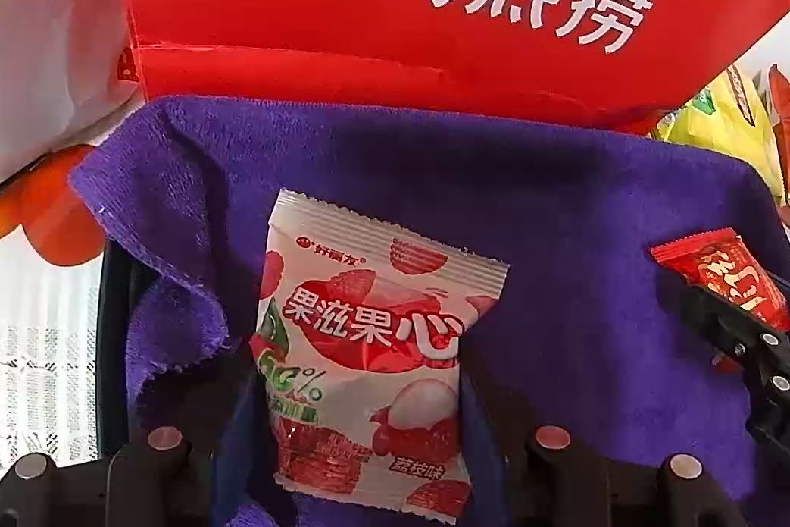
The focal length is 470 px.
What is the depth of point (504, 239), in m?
0.177
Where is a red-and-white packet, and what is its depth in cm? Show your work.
Position in the image: (366, 307)
Edge pixels: (252, 337), (457, 372)
Size in the image = √((457 - 252)² + (372 - 337)²) = 208 px
Physical size ≈ 4.8 cm
Depth = focal length × physical size / size in the image = 470 × 4.8 / 208 = 10.8 cm
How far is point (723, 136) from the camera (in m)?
0.207
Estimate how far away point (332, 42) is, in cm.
13.4
